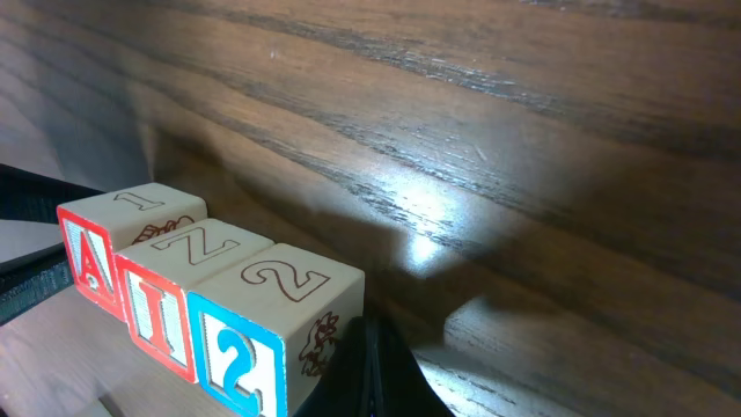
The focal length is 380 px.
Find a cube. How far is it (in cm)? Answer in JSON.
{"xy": [111, 220], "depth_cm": 10.2}
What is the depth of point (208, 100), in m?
0.11
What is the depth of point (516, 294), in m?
0.08
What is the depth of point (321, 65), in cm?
8.4
